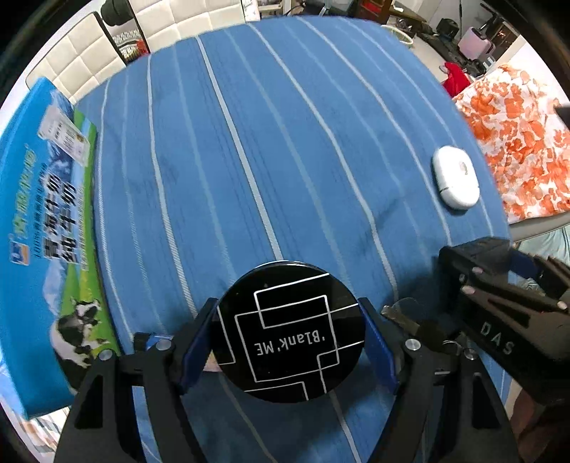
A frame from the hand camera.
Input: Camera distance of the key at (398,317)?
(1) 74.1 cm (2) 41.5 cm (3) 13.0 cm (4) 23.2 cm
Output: (3) 13.0 cm
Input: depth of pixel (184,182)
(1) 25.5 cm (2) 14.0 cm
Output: (2) 14.0 cm
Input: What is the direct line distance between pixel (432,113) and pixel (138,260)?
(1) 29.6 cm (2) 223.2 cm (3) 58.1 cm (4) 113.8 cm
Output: (1) 29.6 cm
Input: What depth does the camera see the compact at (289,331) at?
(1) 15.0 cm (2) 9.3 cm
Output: (2) 9.3 cm
